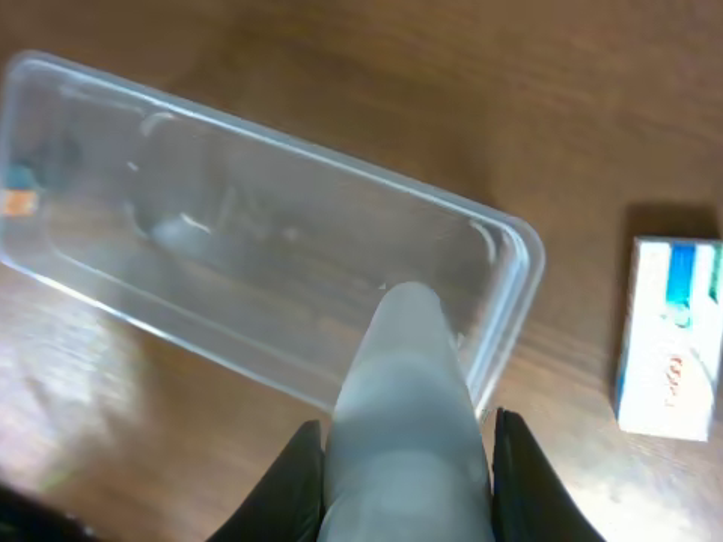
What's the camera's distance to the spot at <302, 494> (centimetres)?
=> It's roughly 7.4 centimetres from the lens.
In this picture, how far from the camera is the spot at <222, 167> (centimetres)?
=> Somewhere near 37.1 centimetres.
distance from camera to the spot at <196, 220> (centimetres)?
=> I'd say 38.5 centimetres.
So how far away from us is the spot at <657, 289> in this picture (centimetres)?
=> 28.5 centimetres from the camera.
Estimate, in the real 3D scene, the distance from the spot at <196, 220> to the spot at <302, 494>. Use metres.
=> Roughly 0.340 metres.
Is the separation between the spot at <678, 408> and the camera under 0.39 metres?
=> yes
